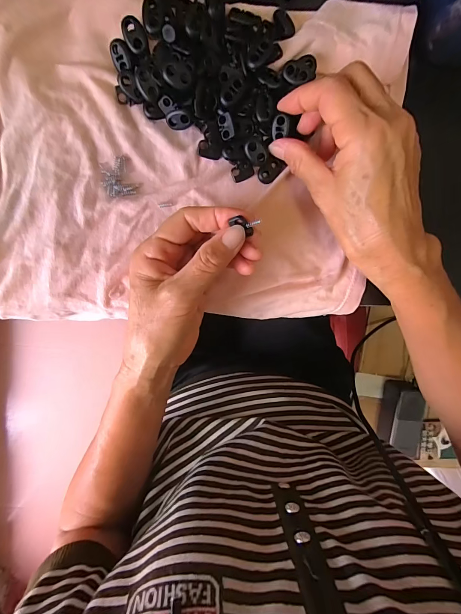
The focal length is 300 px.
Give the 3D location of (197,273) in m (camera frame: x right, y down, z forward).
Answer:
(-0.021, -0.022, 0.194)

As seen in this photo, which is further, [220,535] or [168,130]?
[168,130]

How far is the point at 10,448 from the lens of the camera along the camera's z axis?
111.1 centimetres

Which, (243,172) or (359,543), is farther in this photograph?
(243,172)

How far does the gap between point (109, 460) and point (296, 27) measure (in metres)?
0.37

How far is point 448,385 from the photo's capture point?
0.825 feet

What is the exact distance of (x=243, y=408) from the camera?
32.4cm

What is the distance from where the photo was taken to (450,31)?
0.21 m

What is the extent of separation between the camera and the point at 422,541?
0.18 m

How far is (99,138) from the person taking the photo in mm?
227

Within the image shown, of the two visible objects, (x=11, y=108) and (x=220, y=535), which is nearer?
(x=220, y=535)

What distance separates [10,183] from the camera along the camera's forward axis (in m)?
0.23

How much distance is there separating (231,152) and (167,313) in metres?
0.14

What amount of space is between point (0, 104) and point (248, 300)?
23.7cm

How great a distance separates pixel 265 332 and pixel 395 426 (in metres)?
0.30

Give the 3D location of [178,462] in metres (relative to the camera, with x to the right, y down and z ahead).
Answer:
(-0.052, 0.157, 0.301)

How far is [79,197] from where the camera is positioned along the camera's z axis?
228 millimetres

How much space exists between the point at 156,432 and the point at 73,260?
16.7 centimetres

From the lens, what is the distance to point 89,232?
9.19 inches

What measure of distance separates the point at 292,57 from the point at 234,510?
1.078ft

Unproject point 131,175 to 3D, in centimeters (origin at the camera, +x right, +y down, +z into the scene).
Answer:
(-7.7, -10.3, 23.3)
